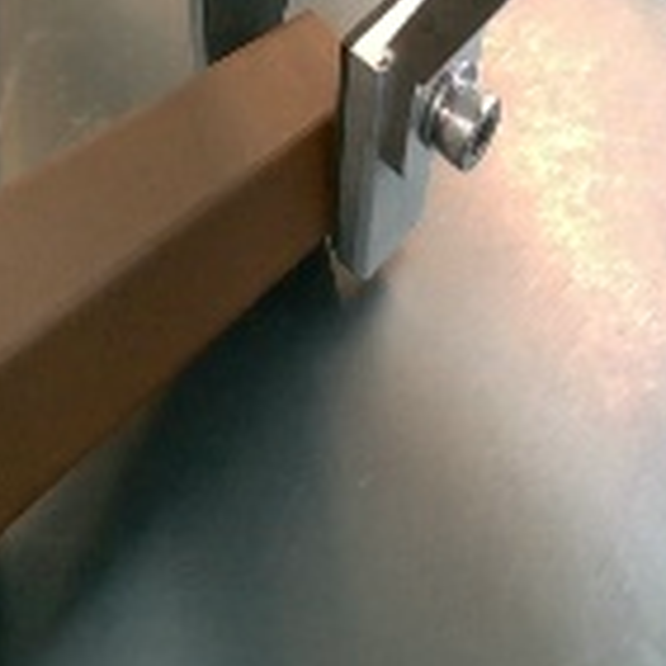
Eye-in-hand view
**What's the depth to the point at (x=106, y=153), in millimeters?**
116 millimeters

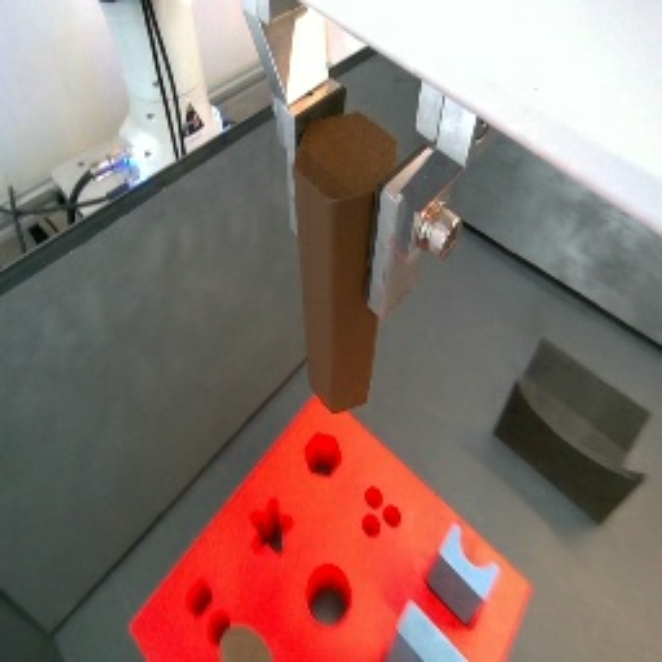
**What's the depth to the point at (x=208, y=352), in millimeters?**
438 millimeters

